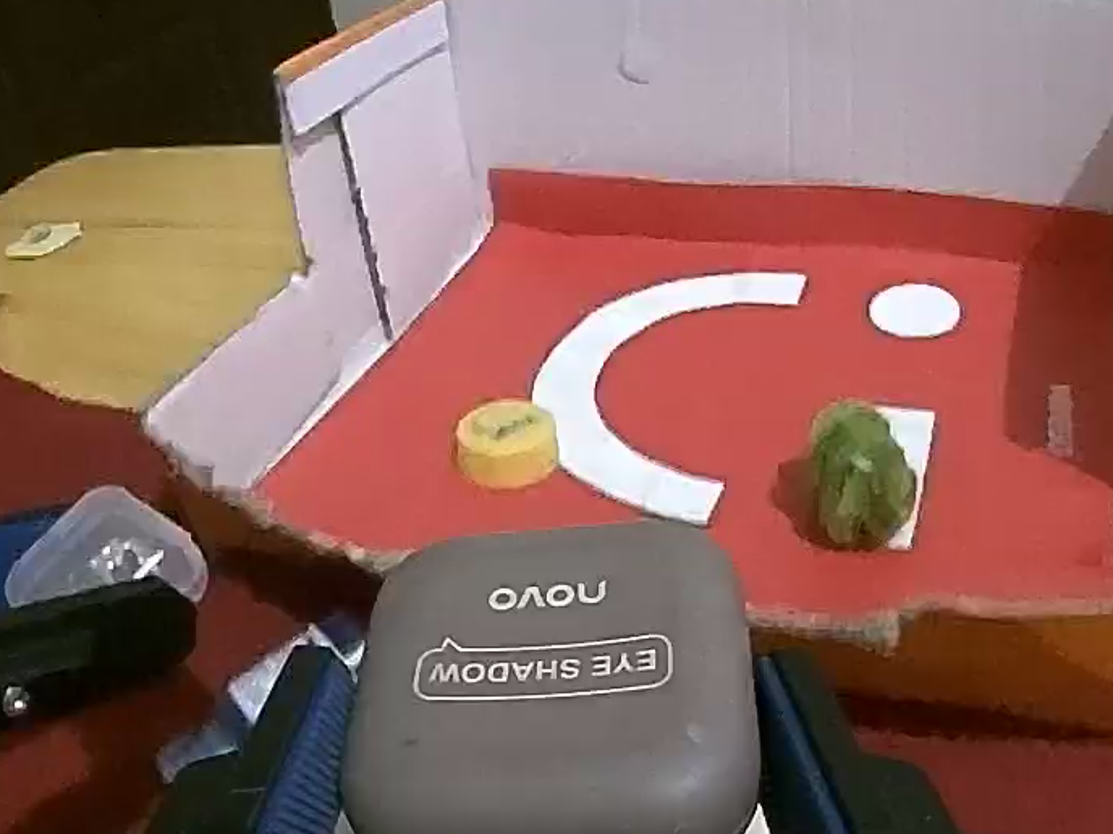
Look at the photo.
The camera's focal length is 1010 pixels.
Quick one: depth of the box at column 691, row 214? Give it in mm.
Close to 383 millimetres.
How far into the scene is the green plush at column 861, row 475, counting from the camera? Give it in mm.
That's 234 millimetres.
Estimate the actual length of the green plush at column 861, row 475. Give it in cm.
It comes to about 3.7 centimetres.
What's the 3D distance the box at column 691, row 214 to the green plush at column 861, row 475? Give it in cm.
Roughly 17.7 centimetres.
